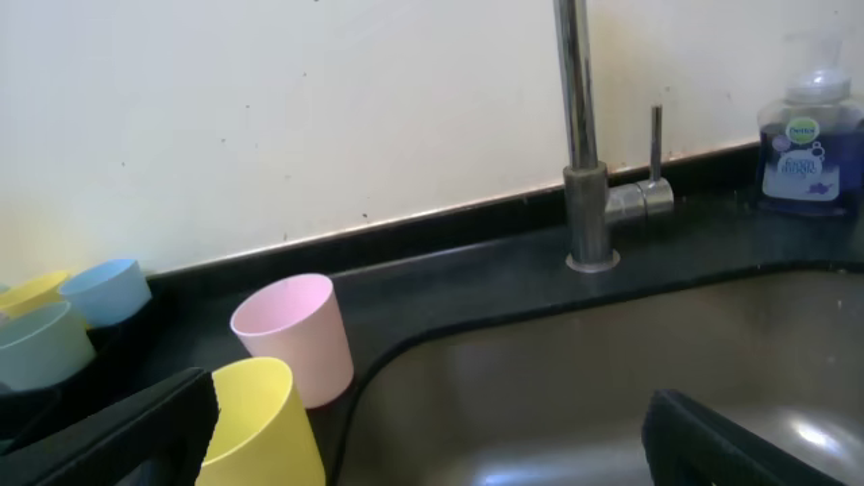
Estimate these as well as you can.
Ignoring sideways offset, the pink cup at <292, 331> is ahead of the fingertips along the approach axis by 176 mm.
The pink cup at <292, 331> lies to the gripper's left.
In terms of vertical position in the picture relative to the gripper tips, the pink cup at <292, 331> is further up.
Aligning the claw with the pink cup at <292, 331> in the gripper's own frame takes 101 mm left and 124 mm down.
